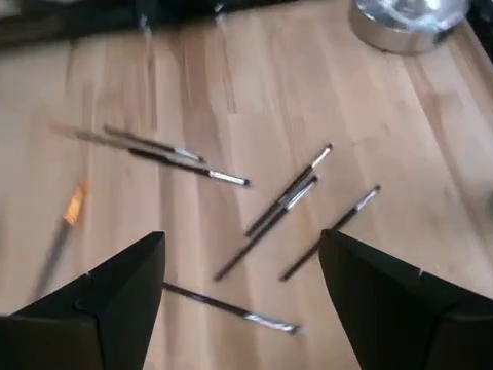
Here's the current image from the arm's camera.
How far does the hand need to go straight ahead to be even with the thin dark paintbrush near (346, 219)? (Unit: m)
Around 0.207 meters to go.
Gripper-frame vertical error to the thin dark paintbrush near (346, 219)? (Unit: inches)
It's 3.7 inches down.
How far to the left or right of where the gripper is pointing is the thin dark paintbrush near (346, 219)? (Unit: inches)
4.7 inches right or so.
